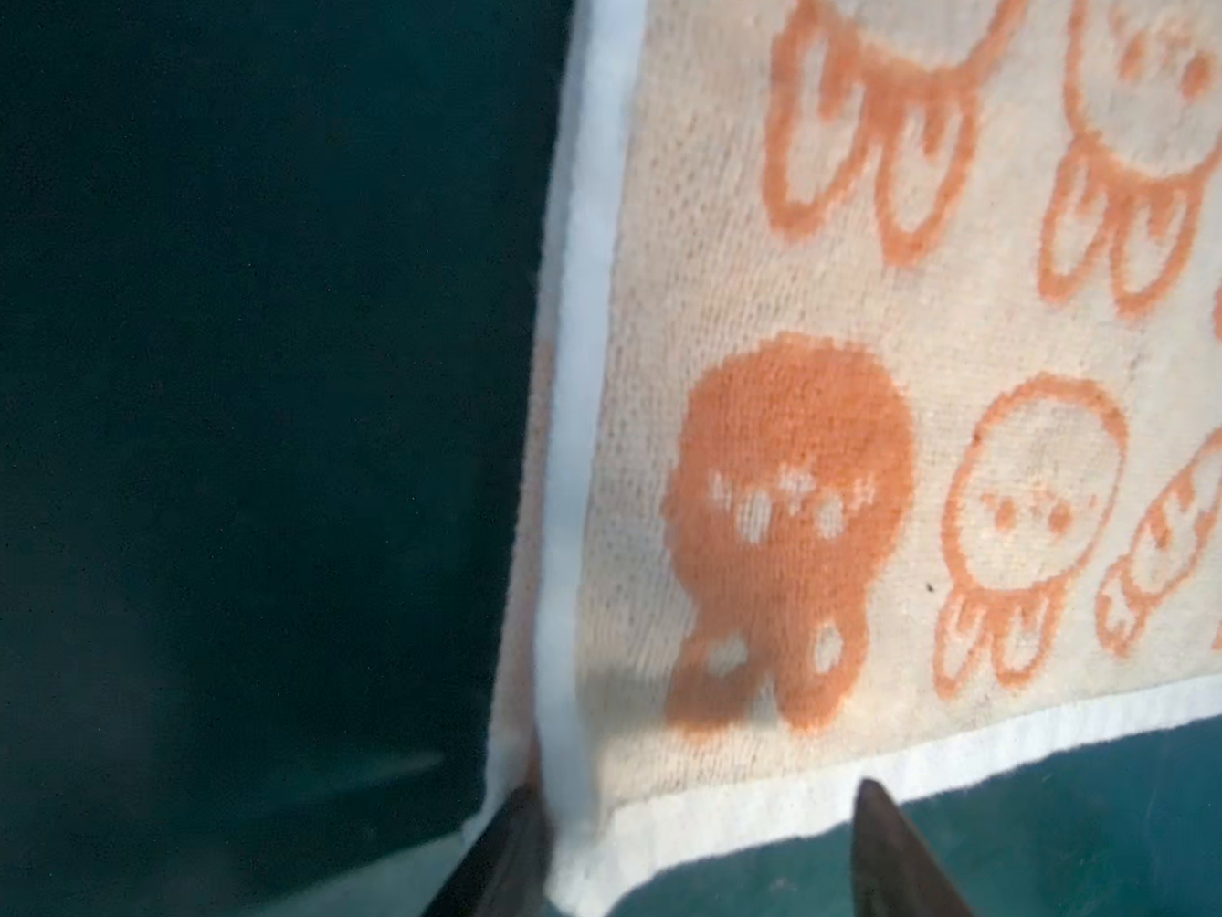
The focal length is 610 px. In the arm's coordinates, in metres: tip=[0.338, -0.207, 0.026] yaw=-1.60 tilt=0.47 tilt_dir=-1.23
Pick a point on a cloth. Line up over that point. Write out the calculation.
Cloth: pixel (1031, 156)
Going straight down, the gripper lands at: (687, 768)
Error right in the image ≈ 0.062 m
Error up in the image ≈ 0.086 m
Image right, in the arm's axes = (cos(yaw), sin(yaw)) = (cos(-1.60), sin(-1.60)) = (-0.029, -1.000)
Image up, in the arm's axes = (-sin(yaw), cos(yaw)) = (1.000, -0.029)
Move = error right × image right + error up × image up = 0.062 × (-0.029, -1.000) + 0.086 × (1.000, -0.029) = (0.084, -0.064) m
Goal = tip + move = (0.338, -0.207) + (0.084, -0.064) = (0.422, -0.271) m
Length of the move = √(0.084² + (-0.064)²) = 0.106 m
Lined up already (within 0.02 m)? 0.106 ≥ 0.02, so no
